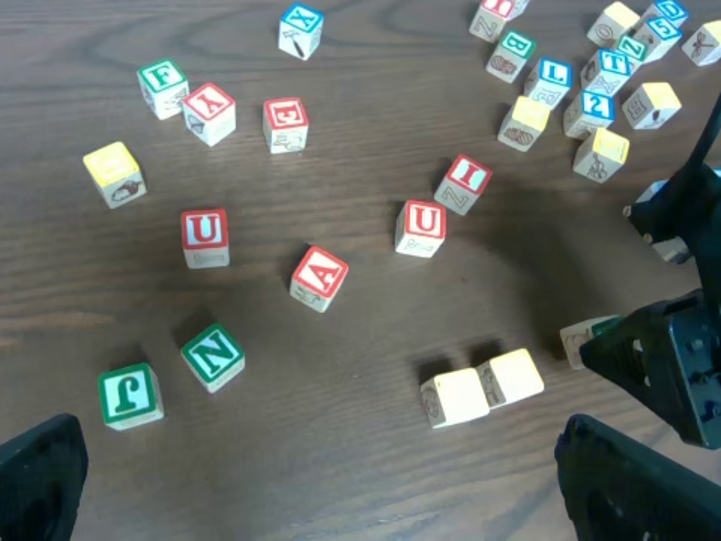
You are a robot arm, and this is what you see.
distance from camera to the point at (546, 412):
0.357 metres.
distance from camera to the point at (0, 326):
0.299 metres.
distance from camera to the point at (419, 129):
0.442 metres.
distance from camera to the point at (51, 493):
0.080 metres.
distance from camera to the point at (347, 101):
0.440 metres.
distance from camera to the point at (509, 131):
0.441 metres.
